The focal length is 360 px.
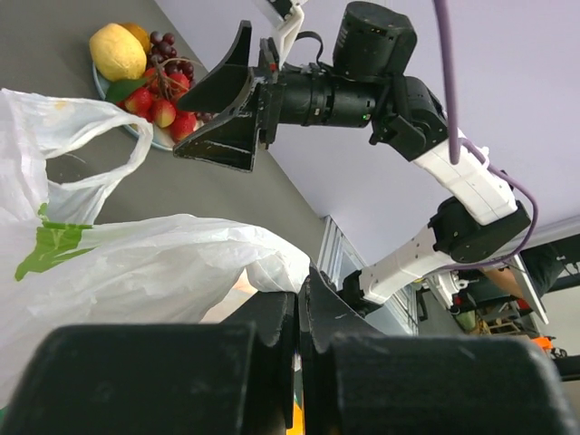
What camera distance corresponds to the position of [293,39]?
30.8 centimetres

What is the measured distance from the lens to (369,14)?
30.9cm

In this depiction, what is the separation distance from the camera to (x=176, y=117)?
559mm

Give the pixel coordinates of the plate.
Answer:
[152,136]

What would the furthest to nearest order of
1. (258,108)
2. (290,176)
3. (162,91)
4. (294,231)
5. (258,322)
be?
(290,176) → (294,231) → (162,91) → (258,108) → (258,322)

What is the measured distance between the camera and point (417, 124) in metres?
0.364

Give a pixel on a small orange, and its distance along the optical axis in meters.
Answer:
[138, 34], 0.567 meters

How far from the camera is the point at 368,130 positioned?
2.764ft

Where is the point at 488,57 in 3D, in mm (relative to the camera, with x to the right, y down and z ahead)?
(372, -307, 670)

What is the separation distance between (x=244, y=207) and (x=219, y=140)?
0.387 m

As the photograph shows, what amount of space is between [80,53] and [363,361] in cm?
64.9

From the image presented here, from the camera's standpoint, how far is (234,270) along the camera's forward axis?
124mm

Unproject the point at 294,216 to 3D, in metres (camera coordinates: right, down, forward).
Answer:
(-0.002, -0.005, 0.873)

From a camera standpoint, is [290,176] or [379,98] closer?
[379,98]

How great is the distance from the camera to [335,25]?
73.3 cm

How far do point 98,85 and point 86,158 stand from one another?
122 mm

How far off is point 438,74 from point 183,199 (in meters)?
0.560

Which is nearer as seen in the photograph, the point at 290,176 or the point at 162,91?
the point at 162,91

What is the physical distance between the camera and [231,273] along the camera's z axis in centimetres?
12.5

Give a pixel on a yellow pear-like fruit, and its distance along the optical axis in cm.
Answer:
(118, 52), 49.6 cm
